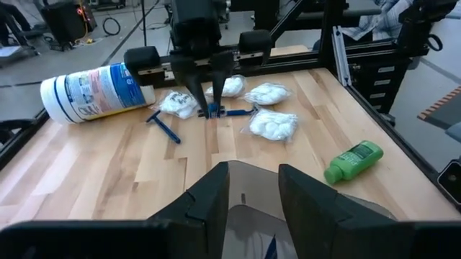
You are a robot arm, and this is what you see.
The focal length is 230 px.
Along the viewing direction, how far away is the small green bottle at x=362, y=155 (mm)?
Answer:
approx. 348 millimetres
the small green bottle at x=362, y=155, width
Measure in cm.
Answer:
approx. 3.5 centimetres
